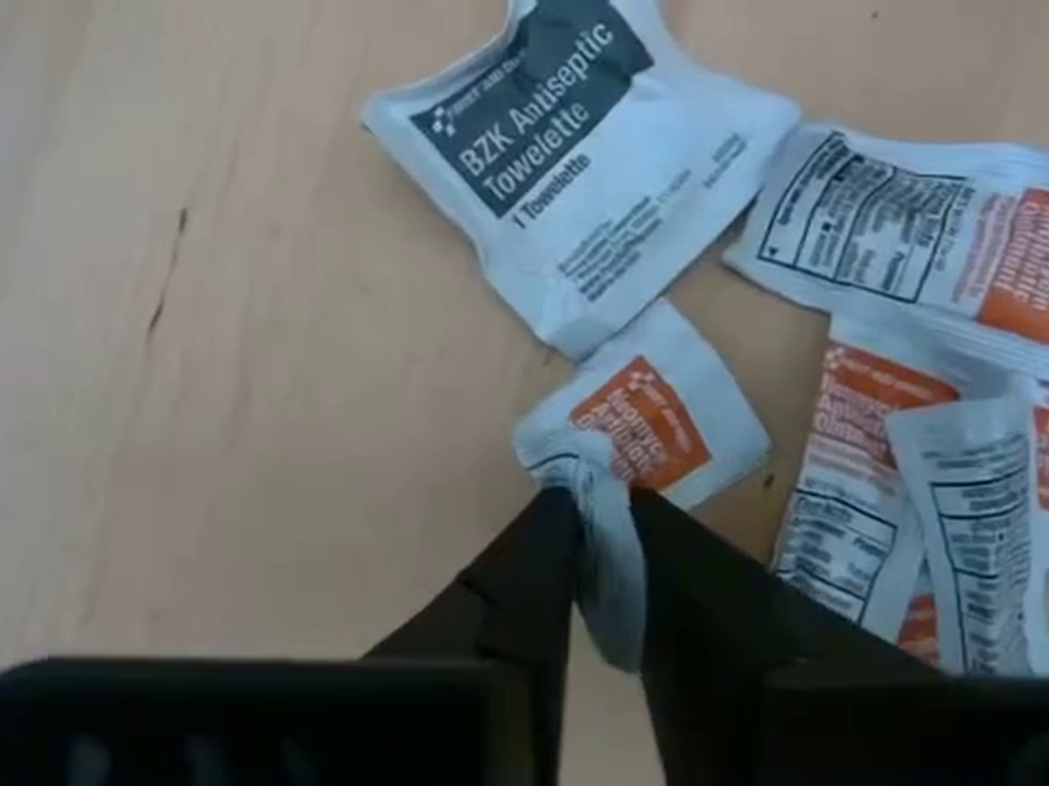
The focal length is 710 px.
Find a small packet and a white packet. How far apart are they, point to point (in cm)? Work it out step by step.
Small packet: at (962, 444), depth ~ 10.1 cm
White packet: at (586, 149), depth ~ 10.8 cm
Offset across the image ~ 7.0 cm
Depth offset = 10.8 - 10.1 = 0.7 cm
Distance = sqrt(offset across the image**2 + depth offset**2) = sqrt(7.0**2 + 0.7**2) = 7.0 cm
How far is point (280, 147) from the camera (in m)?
0.115
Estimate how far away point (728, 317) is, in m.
0.110
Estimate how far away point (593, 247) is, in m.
0.107
